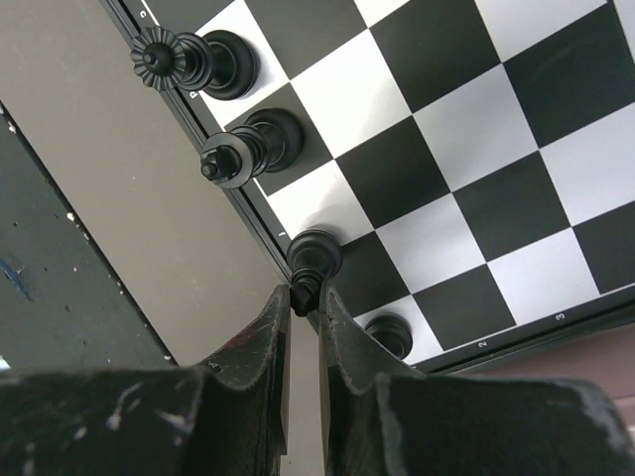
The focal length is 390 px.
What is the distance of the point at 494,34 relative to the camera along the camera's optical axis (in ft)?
0.450

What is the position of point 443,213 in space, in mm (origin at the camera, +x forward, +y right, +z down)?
(163, 53, -12)

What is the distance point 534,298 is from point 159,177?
0.191 m

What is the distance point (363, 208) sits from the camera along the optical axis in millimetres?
168

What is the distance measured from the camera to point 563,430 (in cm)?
3.1

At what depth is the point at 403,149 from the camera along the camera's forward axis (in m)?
0.157

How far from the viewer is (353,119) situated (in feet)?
0.511

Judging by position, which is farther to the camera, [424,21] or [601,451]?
[424,21]

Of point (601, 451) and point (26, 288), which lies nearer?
point (601, 451)

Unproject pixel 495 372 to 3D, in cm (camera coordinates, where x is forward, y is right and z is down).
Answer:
(19.0, 8.8, 6.5)

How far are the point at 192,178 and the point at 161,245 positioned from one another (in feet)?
0.149

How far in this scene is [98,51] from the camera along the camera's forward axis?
0.184m

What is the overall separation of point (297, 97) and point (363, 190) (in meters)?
0.047

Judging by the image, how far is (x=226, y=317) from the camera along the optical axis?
0.747 feet

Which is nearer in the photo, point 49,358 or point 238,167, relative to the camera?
point 238,167

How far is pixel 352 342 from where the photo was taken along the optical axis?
0.297 ft

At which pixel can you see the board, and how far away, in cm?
(477,128), 14.9 cm
